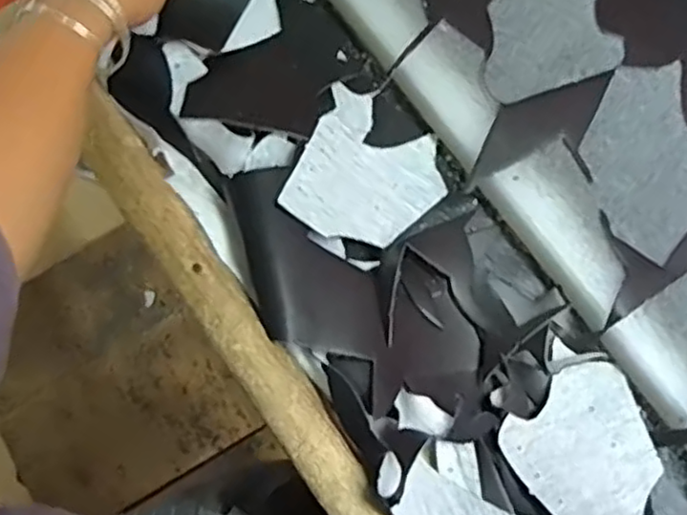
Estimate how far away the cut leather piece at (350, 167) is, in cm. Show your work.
Edges: (314, 130), (446, 195)
Actual span: about 11.2 cm
Span in the image = sqrt((446 - 314)^2 + (195 - 130)^2) = 147 px
Focal length: about 680 px
Depth = focal length * actual span / span in the image = 680 * 11.2 / 147 = 51.8 cm
